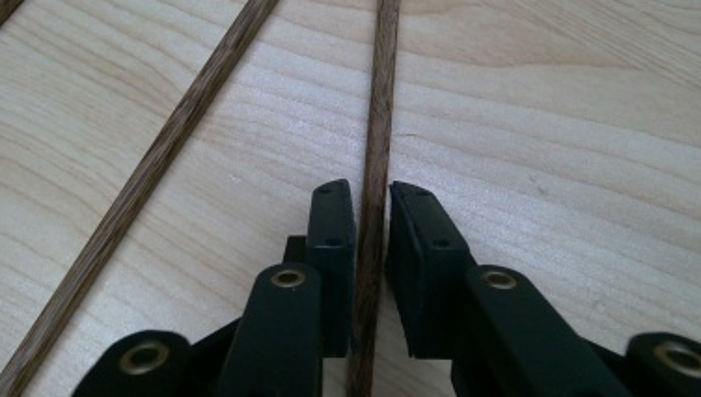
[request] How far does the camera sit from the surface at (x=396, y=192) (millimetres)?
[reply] Around 92 millimetres
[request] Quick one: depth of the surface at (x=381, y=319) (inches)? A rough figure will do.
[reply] Around 4 inches
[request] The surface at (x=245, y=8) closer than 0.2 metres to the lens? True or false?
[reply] True
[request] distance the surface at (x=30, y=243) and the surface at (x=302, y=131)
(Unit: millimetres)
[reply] Around 82 millimetres
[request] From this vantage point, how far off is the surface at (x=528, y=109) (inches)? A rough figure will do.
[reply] Around 5 inches
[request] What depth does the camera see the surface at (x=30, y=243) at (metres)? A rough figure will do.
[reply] Around 0.11 metres
